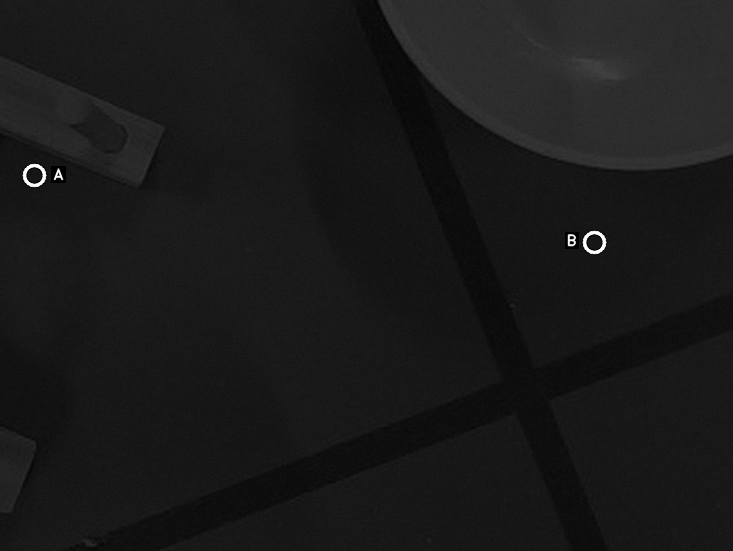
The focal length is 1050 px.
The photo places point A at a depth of 0.311 meters.
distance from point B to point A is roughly 0.168 meters
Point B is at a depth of 0.313 meters.
